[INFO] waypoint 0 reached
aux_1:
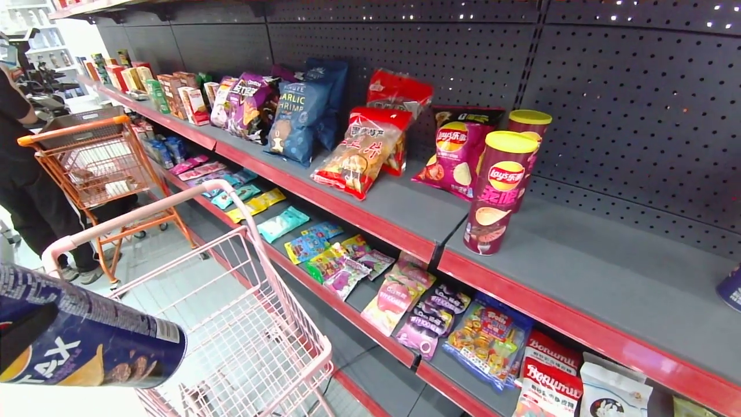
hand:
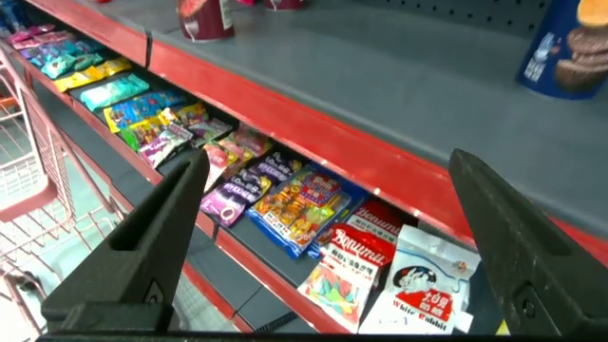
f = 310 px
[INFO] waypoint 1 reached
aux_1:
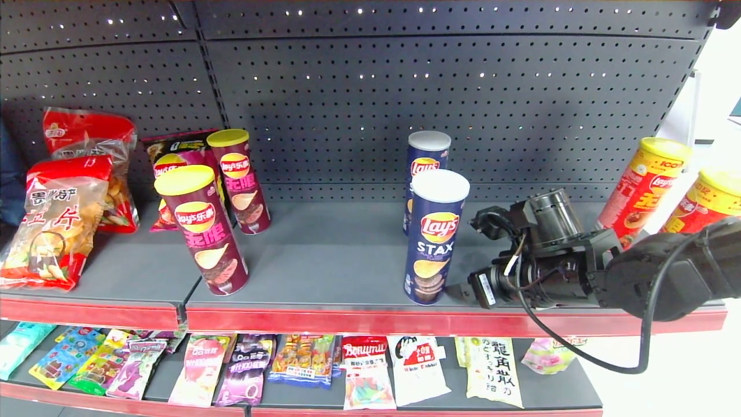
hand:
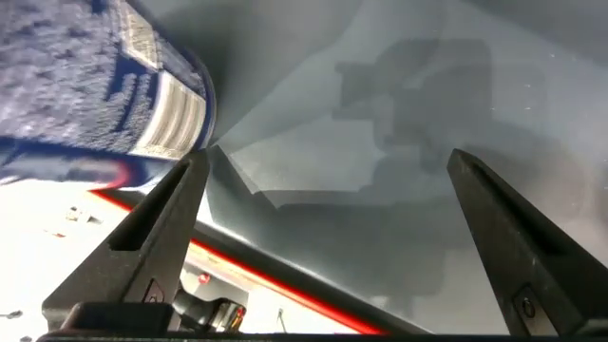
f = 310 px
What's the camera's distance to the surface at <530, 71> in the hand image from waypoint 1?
0.138 meters.
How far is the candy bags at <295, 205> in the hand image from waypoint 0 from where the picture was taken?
0.691 meters.
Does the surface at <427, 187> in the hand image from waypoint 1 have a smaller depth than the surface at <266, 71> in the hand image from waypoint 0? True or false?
True.
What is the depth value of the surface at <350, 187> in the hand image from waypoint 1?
0.141 meters.
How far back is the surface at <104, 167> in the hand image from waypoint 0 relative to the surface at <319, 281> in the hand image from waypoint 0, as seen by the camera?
0.818 meters.
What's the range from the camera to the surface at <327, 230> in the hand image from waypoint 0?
0.663 meters.
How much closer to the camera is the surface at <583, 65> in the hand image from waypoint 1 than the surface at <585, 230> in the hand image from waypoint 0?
0.043 meters.
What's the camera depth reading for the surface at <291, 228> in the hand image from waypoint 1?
0.142 meters.
